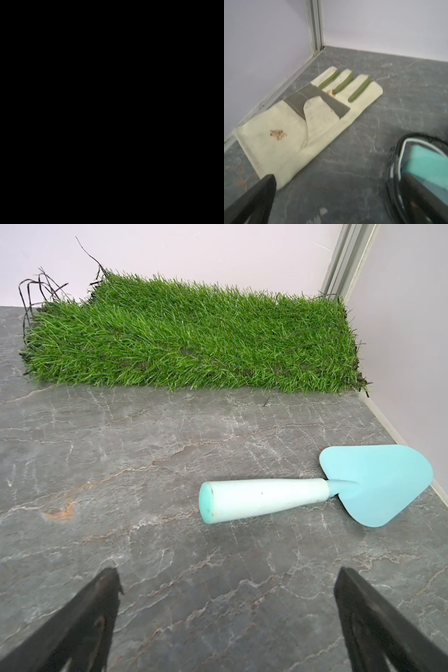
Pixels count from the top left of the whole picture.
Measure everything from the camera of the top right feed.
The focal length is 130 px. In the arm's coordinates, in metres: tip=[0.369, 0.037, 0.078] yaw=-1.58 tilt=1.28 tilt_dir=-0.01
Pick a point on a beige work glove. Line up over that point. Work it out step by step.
Beige work glove: pixel (308, 124)
Where the gripper would land: (334, 204)
Offset right in the image: about -0.043 m
Offset up in the image: about 0.101 m
Image right, in the arm's axes = (cos(yaw), sin(yaw)) = (cos(-1.58), sin(-1.58)) = (-0.009, -1.000)
Image up, in the arm's axes = (-sin(yaw), cos(yaw)) = (1.000, -0.009)
Move = offset right * image right + offset up * image up = -0.043 * (-0.009, -1.000) + 0.101 * (1.000, -0.009) = (0.101, 0.042) m
New position = tip + move = (0.369, 0.037) + (0.101, 0.042) = (0.470, 0.079) m
Length of the move = sqrt(0.101^2 + 0.042^2) = 0.109 m
Lined up before the move (within 0.02 m)? 0.109 >= 0.02, so no
